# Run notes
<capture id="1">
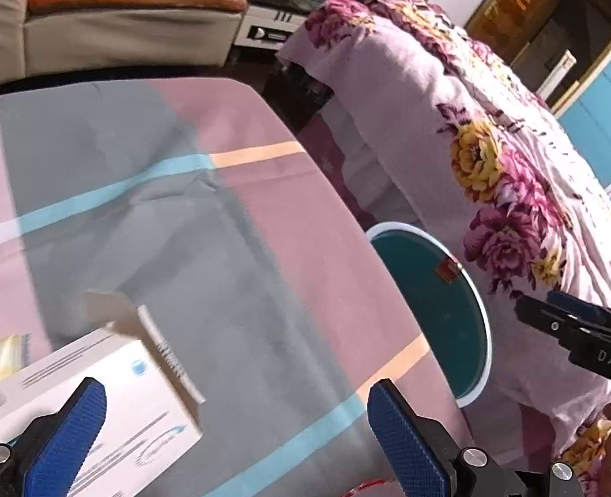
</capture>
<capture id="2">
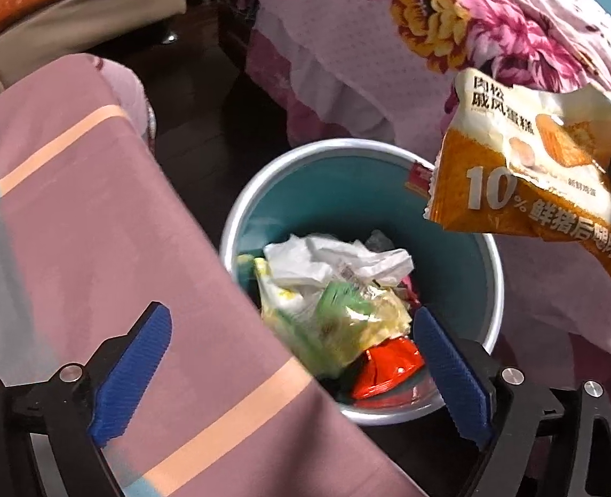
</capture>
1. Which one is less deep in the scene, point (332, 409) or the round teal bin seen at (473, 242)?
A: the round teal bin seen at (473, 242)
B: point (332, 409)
B
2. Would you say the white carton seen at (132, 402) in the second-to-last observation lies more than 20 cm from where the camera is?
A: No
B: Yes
A
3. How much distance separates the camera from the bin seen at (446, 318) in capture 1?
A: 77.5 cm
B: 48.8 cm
B
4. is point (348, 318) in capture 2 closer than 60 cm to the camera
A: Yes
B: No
A
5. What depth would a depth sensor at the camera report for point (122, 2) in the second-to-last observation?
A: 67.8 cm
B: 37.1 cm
A
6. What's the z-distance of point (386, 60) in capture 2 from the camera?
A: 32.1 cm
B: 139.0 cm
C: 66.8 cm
A
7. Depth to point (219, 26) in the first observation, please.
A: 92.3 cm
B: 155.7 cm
A
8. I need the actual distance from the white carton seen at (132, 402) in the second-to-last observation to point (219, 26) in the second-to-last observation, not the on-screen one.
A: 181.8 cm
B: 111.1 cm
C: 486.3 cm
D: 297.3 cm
B
